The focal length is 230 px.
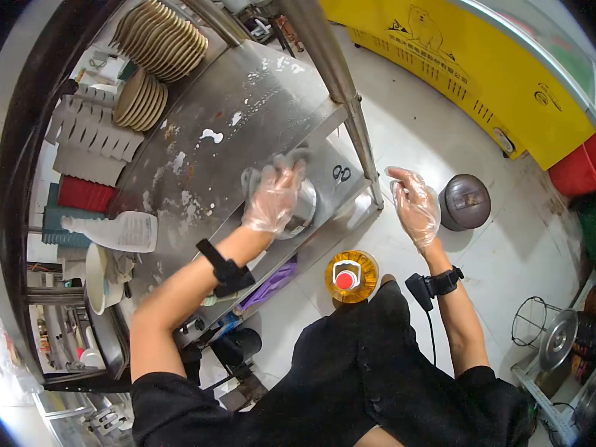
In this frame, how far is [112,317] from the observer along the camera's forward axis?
58.0 cm

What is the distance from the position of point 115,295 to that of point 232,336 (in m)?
0.988

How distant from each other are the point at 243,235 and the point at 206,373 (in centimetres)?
143.8

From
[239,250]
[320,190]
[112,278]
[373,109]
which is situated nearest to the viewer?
[239,250]

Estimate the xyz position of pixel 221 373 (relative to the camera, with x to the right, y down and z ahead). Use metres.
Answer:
(-0.516, 1.018, 1.251)

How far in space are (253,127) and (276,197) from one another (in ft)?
0.631

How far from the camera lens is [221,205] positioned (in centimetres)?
43.0

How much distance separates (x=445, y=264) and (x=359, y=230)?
3.121 feet

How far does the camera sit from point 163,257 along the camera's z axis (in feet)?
1.616

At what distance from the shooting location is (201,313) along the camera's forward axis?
0.945m

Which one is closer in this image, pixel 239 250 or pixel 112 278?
pixel 239 250

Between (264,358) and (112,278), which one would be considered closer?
(112,278)

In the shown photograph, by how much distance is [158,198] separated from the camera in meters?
0.523

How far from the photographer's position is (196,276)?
0.941ft

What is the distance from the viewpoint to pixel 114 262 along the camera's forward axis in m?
0.513

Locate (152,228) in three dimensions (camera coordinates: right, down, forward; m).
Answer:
(-0.365, 0.009, 0.493)

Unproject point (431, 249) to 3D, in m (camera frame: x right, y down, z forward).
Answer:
(0.216, 0.040, 0.323)

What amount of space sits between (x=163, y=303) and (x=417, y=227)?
393 millimetres

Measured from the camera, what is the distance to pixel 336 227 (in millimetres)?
1199

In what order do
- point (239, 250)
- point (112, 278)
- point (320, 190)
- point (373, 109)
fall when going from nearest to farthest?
point (239, 250) < point (112, 278) < point (320, 190) < point (373, 109)

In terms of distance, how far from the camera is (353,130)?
1.526 ft

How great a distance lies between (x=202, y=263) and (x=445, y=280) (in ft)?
1.251

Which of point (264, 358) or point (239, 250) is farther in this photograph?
point (264, 358)
